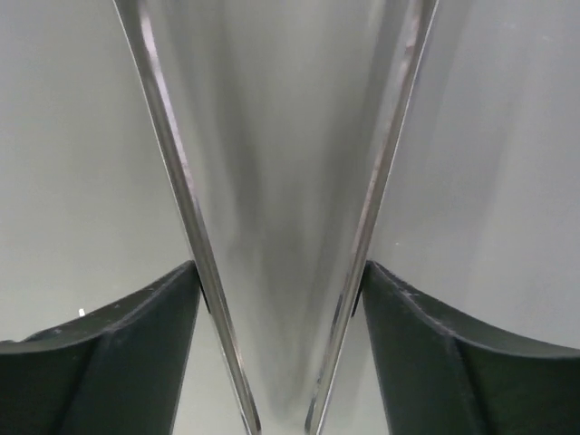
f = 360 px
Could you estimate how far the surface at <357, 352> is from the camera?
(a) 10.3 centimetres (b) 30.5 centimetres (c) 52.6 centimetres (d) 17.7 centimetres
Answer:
(d)
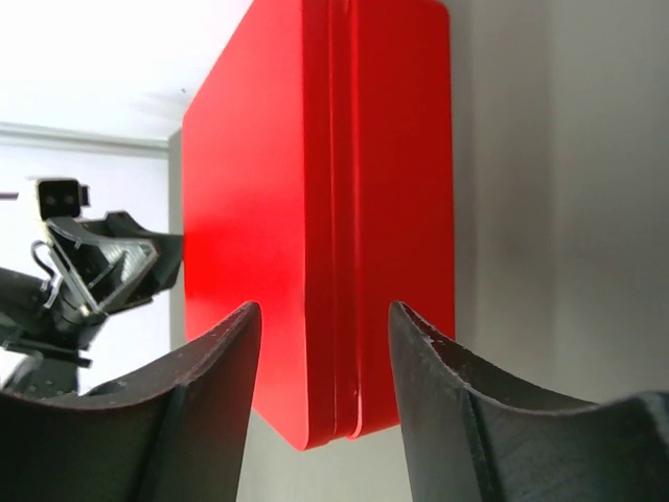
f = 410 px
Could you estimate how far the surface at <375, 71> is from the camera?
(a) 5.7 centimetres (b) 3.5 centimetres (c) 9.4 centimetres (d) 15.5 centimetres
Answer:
(d)
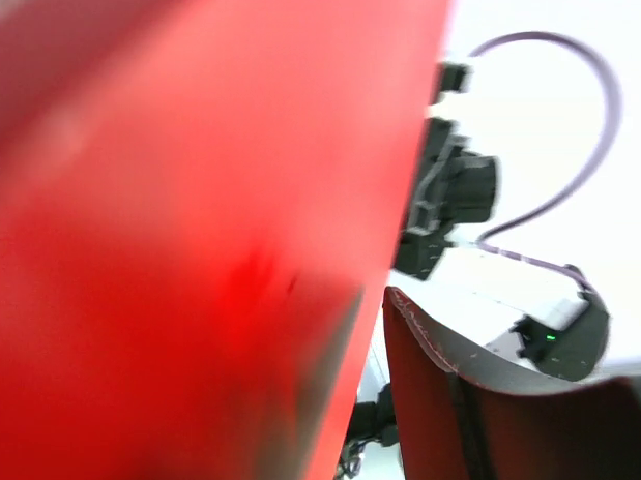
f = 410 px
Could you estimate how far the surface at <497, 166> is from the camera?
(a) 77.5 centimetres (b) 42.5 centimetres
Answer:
(b)
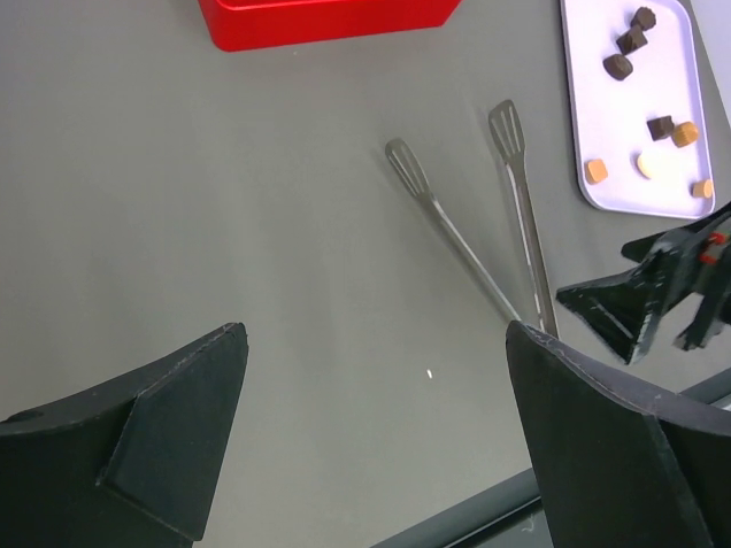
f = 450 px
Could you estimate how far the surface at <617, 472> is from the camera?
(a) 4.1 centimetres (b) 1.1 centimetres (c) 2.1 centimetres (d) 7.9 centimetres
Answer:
(d)
